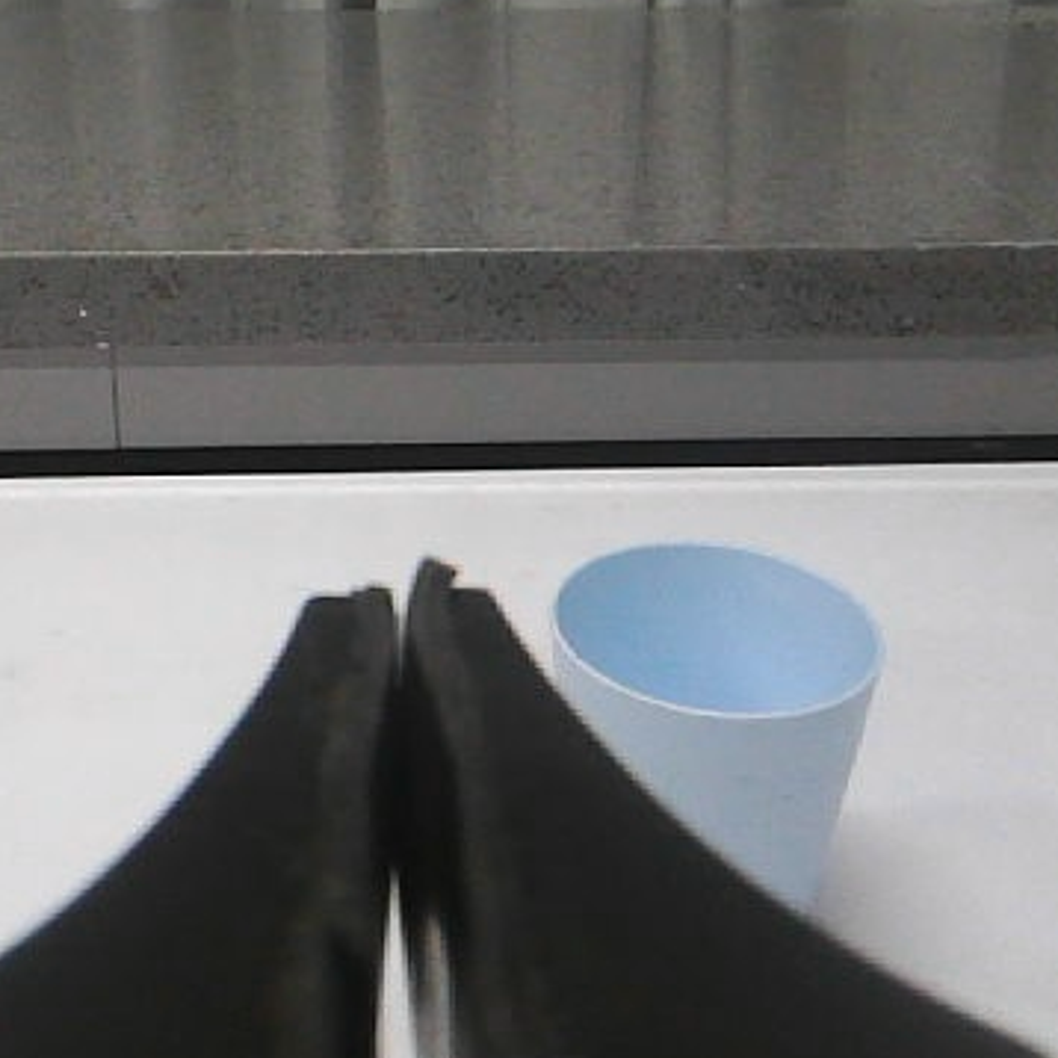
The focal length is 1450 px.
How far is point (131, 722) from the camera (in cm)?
44.0
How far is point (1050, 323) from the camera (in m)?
0.575
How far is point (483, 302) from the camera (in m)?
0.565
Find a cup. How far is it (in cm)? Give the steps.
Location: (719, 716)
Edges: (555, 666), (856, 751)
Apparent size = sqrt((856 - 555)**2 + (751 - 666)**2) = 313 px
Physical size ~ 6.8 cm
Depth = focal length * physical size / apparent size = 1450 * 6.8 / 313 = 31.5 cm
